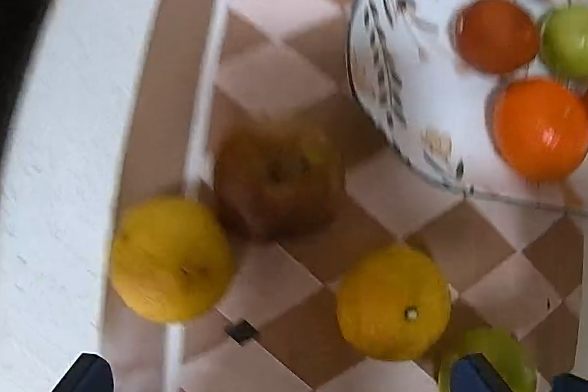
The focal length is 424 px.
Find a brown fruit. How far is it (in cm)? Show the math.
Location: (280, 177)
Edge pixels: (212, 180), (344, 180)
Apparent size = 344 − 212 = 132 px
True size ≈ 6.1 cm
Depth = focal length × true size ÷ apparent size = 424 × 6.1 ÷ 132 = 19.6 cm
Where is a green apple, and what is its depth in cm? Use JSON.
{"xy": [508, 353], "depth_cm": 19.6}
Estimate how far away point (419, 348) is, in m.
0.191
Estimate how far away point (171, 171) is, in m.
0.243
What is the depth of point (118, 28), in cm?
25.3
